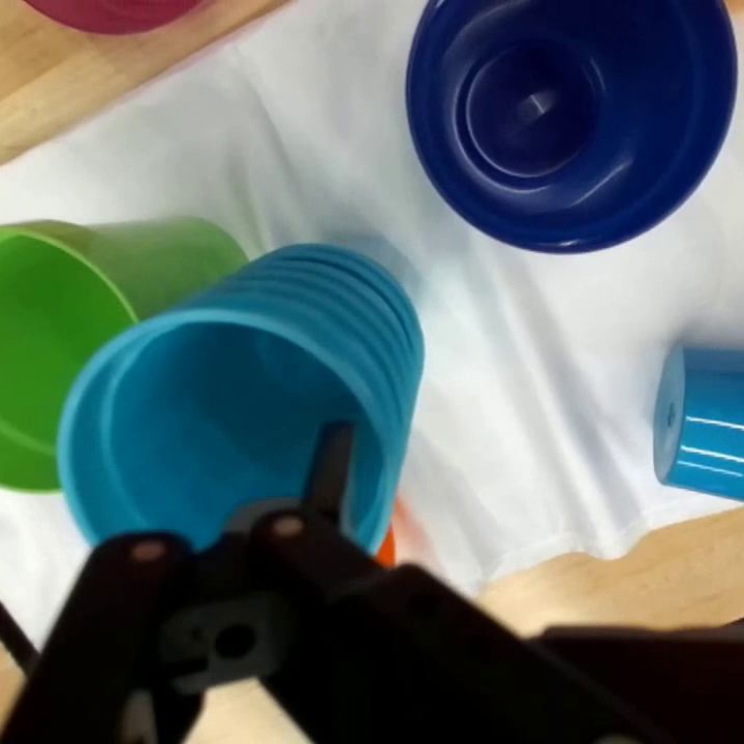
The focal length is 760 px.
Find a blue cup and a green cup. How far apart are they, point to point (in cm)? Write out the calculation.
Blue cup: pixel (570, 94), depth: about 34.0 cm
Green cup: pixel (14, 296), depth: about 28.5 cm
Offset in the image plane: about 24.0 cm
Depth offset = 34.0 - 28.5 = 5.5 cm
Total distance = sqrt(offset in the image plane^2 + depth offset^2) = sqrt(24.0^2 + 5.5^2) = 24.6 cm
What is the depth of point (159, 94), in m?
0.353
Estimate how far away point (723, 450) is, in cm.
32.0
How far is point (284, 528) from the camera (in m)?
0.112
